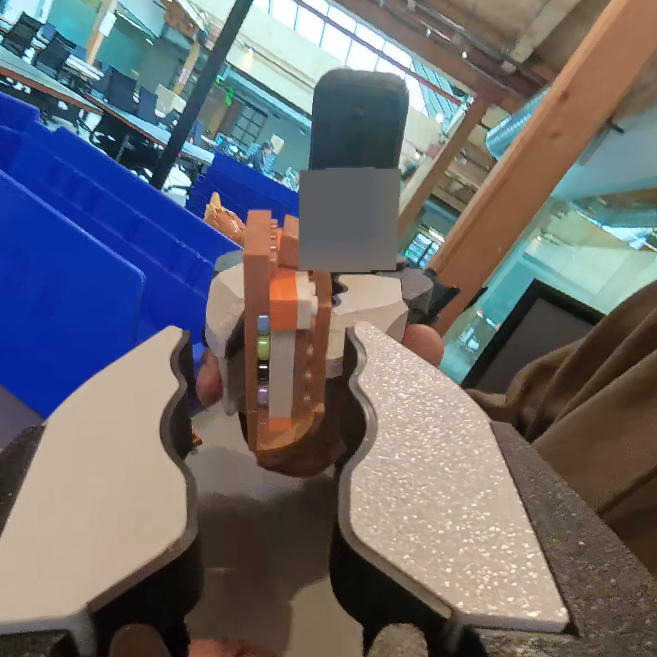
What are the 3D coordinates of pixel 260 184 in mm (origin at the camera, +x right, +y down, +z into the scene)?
(-134, -263, 968)

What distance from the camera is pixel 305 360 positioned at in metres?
0.13

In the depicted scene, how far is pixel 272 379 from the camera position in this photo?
0.13 metres

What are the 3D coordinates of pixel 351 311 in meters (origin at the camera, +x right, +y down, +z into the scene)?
(0.007, -0.005, 0.170)

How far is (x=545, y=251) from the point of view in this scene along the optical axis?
207.97 inches

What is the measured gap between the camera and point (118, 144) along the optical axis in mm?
4102

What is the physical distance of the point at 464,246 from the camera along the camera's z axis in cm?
183.3

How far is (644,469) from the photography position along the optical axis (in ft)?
0.92

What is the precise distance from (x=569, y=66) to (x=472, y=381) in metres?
1.35

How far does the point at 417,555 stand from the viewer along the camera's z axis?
0.226 feet

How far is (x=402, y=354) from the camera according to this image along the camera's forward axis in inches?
4.51

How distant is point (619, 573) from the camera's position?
0.228ft

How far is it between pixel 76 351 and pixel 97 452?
175mm

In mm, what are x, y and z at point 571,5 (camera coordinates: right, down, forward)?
(1838, -2475, 4435)
